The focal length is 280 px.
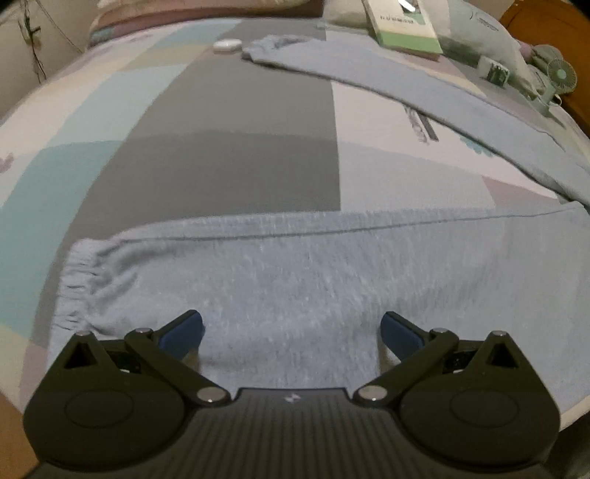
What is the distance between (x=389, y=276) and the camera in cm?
17.4

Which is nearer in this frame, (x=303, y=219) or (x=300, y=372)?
(x=300, y=372)

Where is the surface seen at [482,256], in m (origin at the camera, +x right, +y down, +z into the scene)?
(0.157, 0.007, 0.185)

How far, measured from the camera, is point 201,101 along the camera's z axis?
29.2 cm

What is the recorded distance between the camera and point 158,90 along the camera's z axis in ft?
1.041

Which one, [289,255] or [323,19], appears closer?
[289,255]

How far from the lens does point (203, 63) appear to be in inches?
14.55

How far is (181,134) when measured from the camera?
0.252 meters

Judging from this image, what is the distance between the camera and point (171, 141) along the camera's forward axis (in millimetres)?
246

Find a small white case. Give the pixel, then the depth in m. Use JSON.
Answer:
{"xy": [226, 45], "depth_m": 0.390}

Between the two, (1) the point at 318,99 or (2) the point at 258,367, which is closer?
(2) the point at 258,367

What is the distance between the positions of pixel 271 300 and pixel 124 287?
0.327 ft

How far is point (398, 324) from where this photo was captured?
119 mm

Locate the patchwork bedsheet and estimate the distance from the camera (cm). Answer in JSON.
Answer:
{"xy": [222, 154], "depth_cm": 23.4}

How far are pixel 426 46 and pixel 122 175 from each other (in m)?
0.697

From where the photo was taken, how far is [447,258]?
183 mm

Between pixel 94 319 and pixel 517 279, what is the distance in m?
0.325

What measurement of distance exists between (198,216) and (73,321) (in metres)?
0.123

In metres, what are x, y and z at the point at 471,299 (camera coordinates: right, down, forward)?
(0.132, 0.037, 0.166)
